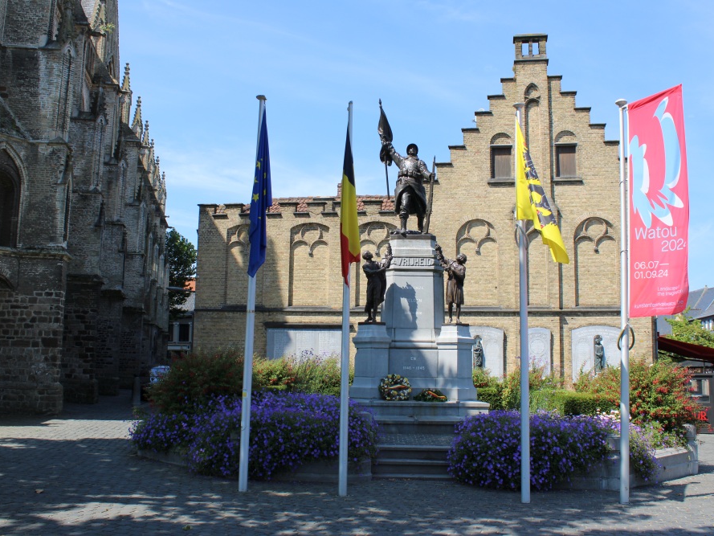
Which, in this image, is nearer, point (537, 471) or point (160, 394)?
point (537, 471)

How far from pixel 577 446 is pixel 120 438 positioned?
10.0m

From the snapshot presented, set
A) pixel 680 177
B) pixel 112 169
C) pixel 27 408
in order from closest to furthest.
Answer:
pixel 680 177 → pixel 27 408 → pixel 112 169

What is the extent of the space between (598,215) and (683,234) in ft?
73.3

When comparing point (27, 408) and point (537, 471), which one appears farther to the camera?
point (27, 408)

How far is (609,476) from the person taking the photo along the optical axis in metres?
9.98

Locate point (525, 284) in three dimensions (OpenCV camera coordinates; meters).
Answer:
(2.36, 0.24, 9.40)

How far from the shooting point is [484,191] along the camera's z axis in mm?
30922

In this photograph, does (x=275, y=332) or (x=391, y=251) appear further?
(x=275, y=332)

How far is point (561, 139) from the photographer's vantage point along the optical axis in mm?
30949

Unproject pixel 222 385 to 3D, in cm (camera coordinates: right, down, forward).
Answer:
(-253, 220, 1264)

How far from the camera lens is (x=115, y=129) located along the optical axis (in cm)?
3491

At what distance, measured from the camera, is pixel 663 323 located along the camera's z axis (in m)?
74.4

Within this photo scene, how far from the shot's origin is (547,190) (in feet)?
101

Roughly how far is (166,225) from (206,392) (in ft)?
161

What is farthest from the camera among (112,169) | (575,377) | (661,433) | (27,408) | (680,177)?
(112,169)

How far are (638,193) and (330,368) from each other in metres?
12.3

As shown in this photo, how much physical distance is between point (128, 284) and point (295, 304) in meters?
12.3

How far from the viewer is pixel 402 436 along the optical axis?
11.6 m

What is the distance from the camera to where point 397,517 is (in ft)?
25.6

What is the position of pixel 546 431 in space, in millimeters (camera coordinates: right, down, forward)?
(2799, 2407, 9923)

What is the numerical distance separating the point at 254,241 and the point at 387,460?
13.0 feet

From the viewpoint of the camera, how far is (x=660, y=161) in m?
9.17
